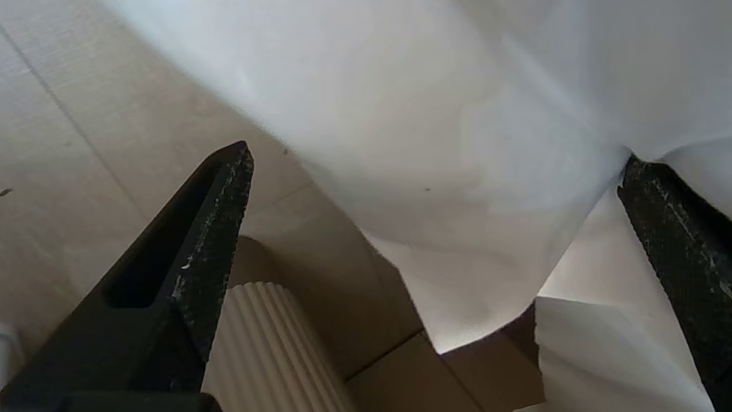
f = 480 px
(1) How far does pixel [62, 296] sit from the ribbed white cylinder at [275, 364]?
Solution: Best guess: 0.262 meters.
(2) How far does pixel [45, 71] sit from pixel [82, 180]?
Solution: Best guess: 0.104 meters.
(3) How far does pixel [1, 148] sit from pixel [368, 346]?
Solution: Best guess: 0.539 meters.
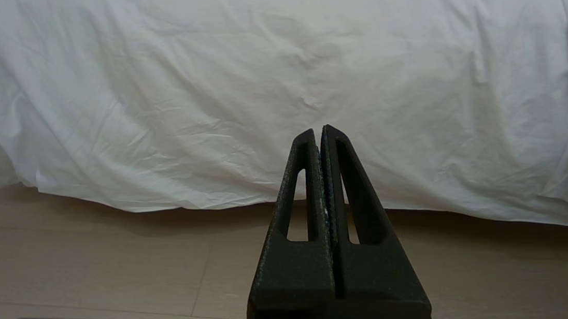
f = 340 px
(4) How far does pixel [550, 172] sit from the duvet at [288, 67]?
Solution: Best guess: 0.483 meters.
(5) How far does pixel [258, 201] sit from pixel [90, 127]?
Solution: Best guess: 0.351 meters.
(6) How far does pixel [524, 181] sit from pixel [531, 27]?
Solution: Best guess: 0.260 meters.
